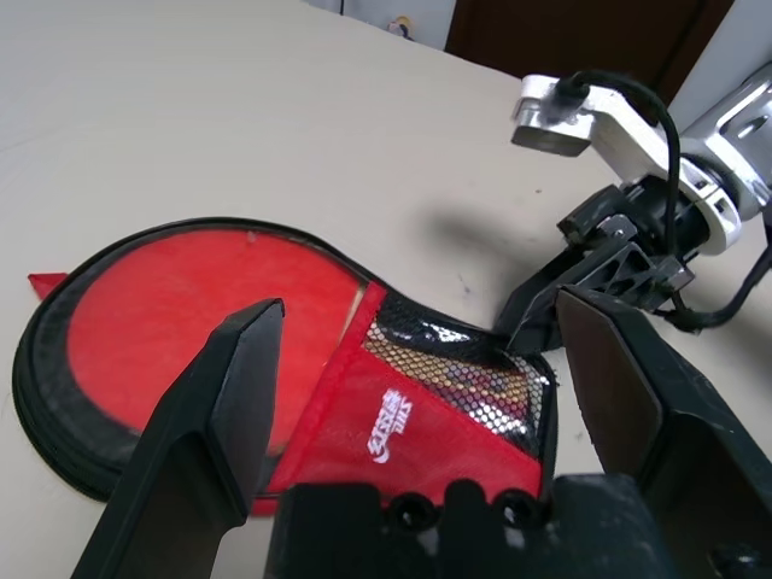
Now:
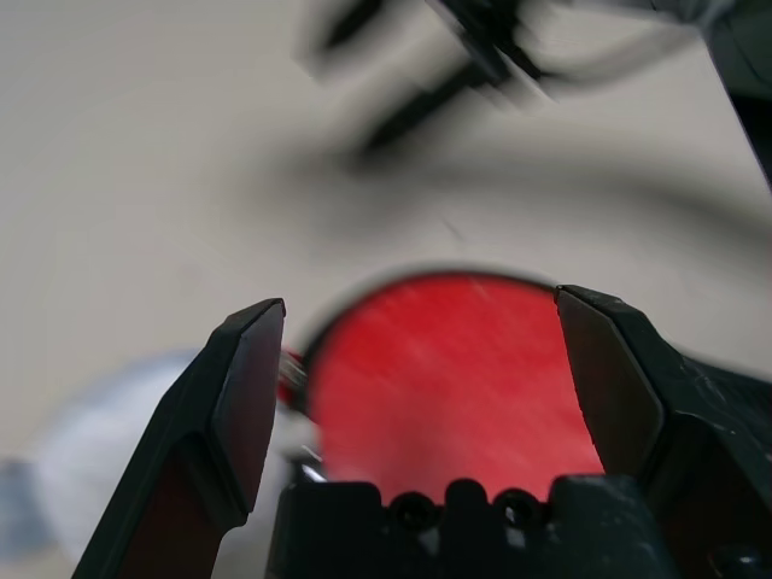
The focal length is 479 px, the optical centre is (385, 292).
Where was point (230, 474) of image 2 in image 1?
on the gripper
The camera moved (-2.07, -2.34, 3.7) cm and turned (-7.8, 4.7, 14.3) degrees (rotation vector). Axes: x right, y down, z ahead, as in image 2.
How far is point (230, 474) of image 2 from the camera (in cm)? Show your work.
Same point in image 1: it moves with the camera, so can't triangulate
Estimated depth ≈ 8.3 cm
